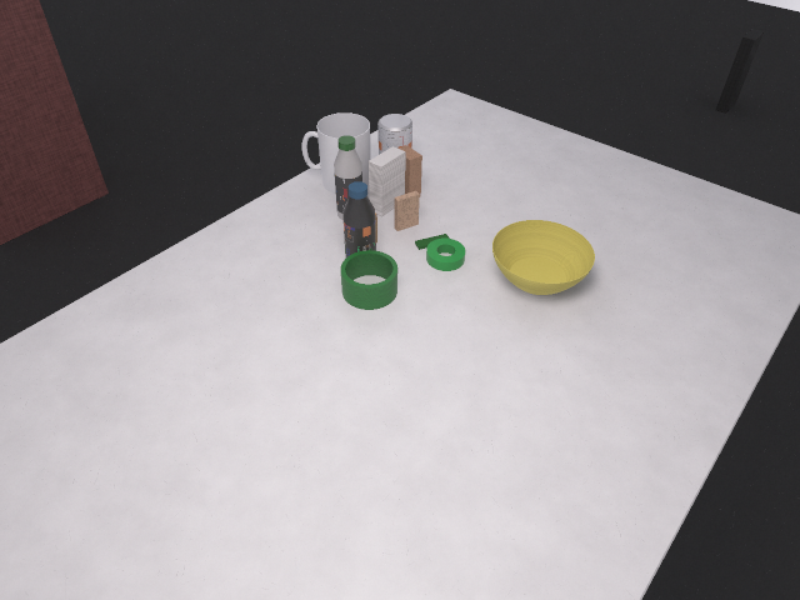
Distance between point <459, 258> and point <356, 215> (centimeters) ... 19 centimeters
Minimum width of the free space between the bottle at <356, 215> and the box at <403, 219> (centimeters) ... 8 centimeters
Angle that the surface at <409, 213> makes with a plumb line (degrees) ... 0°
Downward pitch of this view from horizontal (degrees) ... 43°
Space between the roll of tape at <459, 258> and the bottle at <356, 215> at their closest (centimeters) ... 9 centimeters
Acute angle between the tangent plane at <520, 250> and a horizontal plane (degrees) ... 49°
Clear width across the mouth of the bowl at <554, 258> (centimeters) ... 16 centimeters
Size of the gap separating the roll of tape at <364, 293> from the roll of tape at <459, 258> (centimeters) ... 7 centimeters
